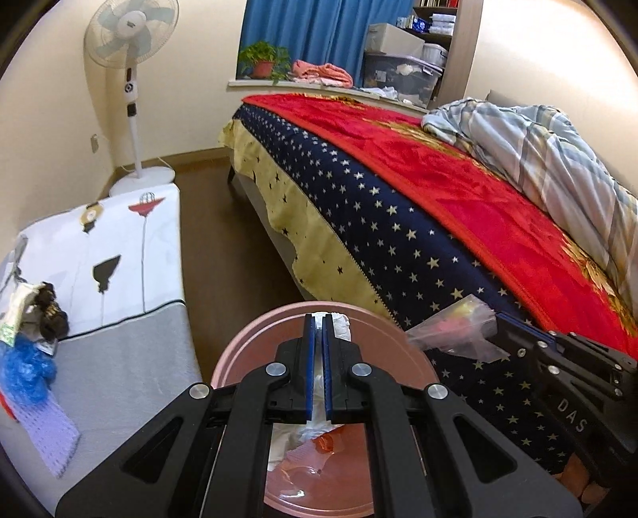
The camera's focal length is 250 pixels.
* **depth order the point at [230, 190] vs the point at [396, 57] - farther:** point at [396, 57]
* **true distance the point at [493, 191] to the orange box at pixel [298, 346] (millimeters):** not found
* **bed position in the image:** [459, 207]
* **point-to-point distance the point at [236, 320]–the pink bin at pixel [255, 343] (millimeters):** 434
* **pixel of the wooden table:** wooden table not visible
